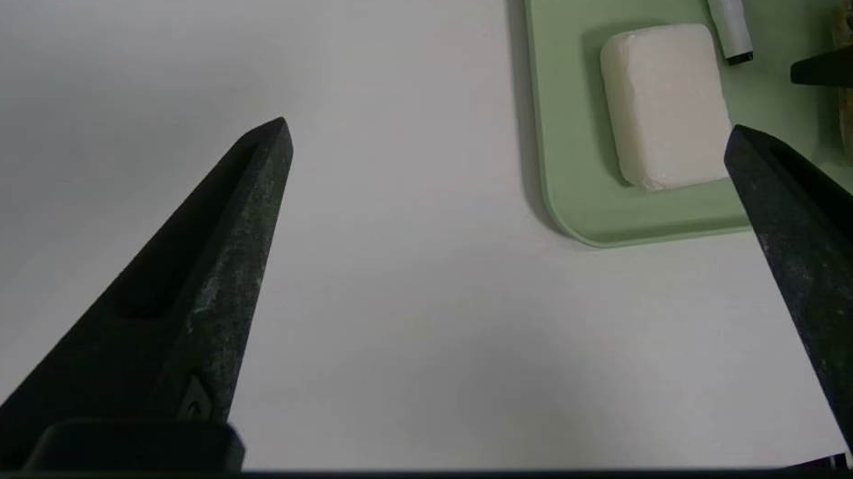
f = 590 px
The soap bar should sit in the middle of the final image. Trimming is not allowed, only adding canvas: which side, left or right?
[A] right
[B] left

A

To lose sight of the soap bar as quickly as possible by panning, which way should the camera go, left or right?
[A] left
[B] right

A

